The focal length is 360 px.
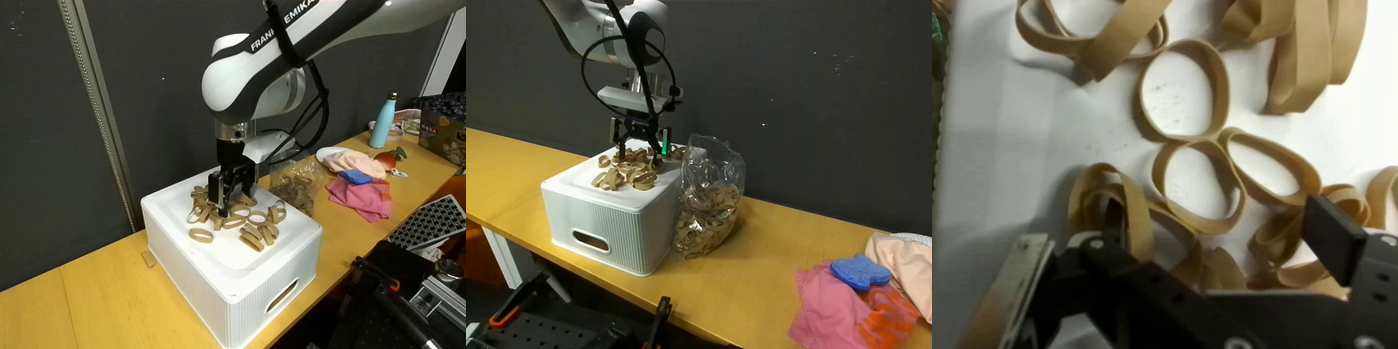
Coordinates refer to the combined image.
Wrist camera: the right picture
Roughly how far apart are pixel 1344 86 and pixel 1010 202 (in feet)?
0.542

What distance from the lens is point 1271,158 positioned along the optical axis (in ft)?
0.589

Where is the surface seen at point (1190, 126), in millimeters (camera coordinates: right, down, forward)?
(12, -22, 168)

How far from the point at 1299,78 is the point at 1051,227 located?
0.126 metres

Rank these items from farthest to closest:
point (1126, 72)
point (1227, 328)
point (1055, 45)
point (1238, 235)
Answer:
point (1238, 235)
point (1126, 72)
point (1055, 45)
point (1227, 328)

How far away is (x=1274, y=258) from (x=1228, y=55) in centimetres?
10.1

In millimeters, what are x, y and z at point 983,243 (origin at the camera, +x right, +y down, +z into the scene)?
(-81, 31, 159)

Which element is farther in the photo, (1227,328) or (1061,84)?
(1061,84)

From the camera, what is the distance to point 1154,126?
0.160m

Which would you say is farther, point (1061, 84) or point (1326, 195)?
point (1326, 195)

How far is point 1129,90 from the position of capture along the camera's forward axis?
15.8cm

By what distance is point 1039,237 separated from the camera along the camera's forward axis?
116 mm

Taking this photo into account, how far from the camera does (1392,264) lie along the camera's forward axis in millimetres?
100

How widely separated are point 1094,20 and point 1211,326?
0.126m

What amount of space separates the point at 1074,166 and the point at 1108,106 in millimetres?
31

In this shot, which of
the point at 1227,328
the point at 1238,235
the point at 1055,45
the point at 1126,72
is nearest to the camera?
the point at 1227,328

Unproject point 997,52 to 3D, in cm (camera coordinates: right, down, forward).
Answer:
(-6.7, -4.9, 14.2)

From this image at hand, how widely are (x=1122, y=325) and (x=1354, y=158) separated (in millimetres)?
149

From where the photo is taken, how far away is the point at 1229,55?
164 millimetres

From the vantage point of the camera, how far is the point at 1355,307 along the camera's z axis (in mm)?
82

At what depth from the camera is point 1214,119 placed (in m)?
0.167

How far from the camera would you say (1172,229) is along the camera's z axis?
0.573ft

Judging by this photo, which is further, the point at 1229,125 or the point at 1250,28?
the point at 1229,125
